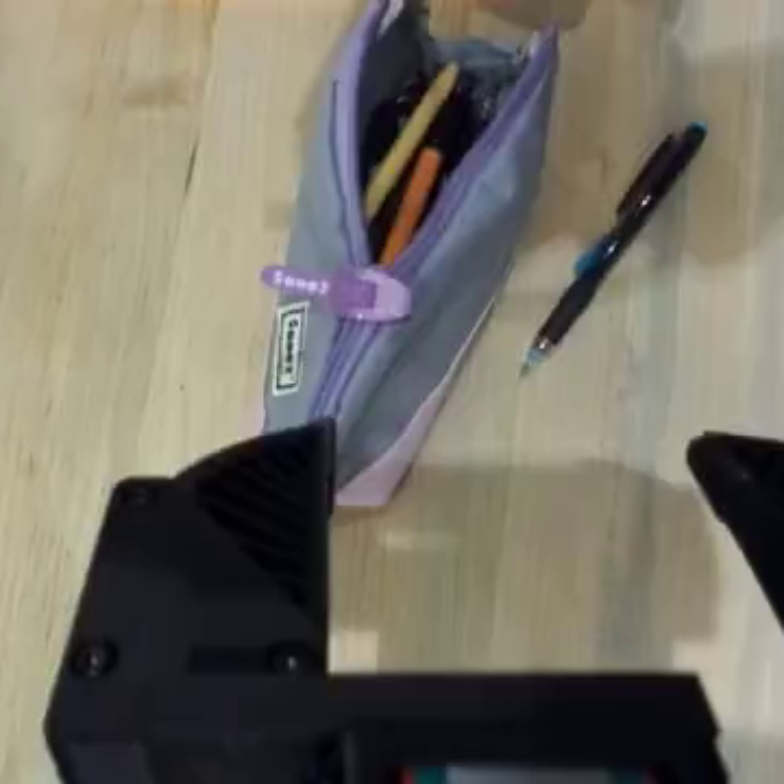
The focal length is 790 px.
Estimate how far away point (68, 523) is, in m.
0.397
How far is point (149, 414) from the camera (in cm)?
40.1
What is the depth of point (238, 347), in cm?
40.1
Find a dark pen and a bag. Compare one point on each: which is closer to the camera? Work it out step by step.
Dark pen: pixel (674, 153), depth ≈ 38.0 cm
Bag: pixel (377, 325), depth ≈ 29.6 cm
Comparison: 29.6 < 38.0
Closer to the camera: bag
